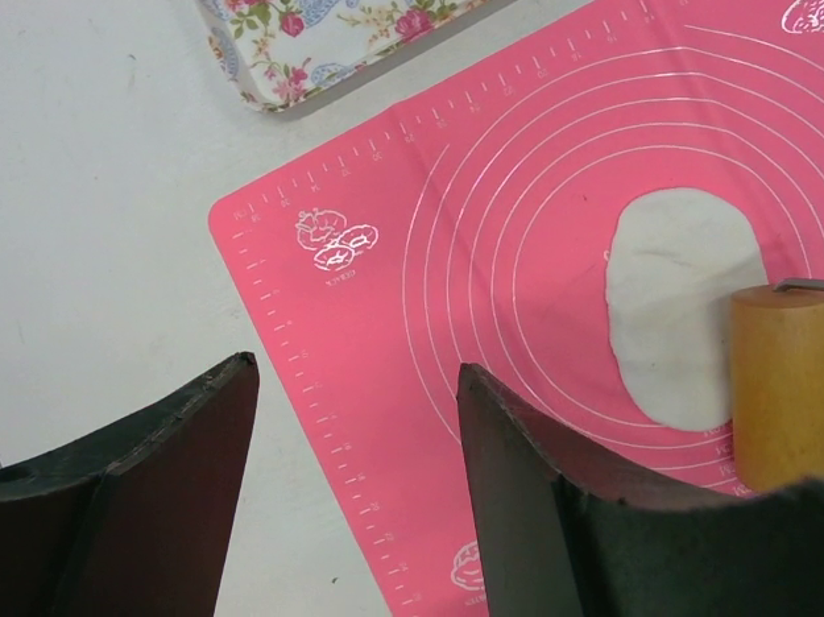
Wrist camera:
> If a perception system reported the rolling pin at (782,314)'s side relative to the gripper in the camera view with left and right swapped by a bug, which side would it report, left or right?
Left
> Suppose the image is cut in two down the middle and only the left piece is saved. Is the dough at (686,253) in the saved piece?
No
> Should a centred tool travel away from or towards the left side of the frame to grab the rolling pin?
Away from
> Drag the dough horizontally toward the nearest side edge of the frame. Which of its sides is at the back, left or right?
Left
